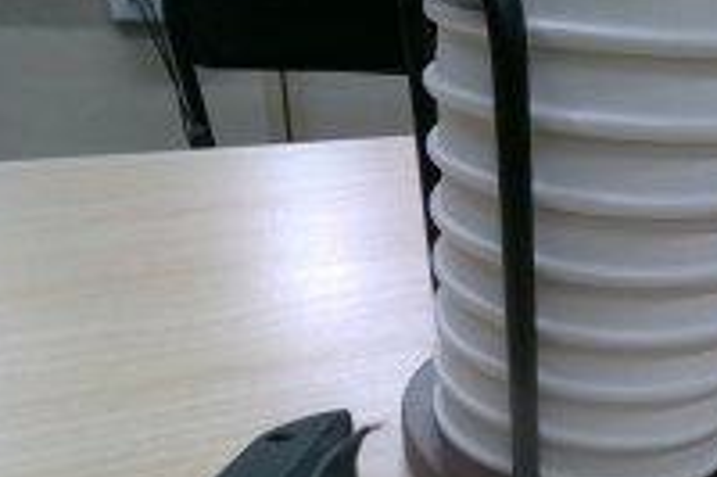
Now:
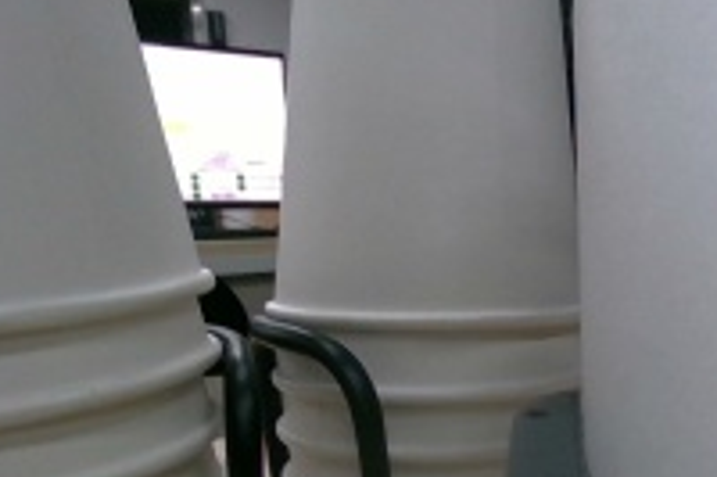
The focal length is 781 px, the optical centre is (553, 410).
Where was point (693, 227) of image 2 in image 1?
out of view
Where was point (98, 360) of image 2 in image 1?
out of view
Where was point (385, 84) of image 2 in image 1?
out of view
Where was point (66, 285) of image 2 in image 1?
out of view
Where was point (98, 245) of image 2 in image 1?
out of view
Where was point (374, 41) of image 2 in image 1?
out of view
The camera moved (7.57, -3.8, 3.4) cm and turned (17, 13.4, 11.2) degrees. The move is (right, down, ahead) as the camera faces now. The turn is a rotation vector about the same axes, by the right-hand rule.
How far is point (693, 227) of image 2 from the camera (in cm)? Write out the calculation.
Match in image 1: out of view, so can't triangulate
Estimated depth ≈ 7.4 cm
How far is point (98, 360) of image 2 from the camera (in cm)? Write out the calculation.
Match in image 1: out of view, so can't triangulate
Estimated depth ≈ 12.7 cm
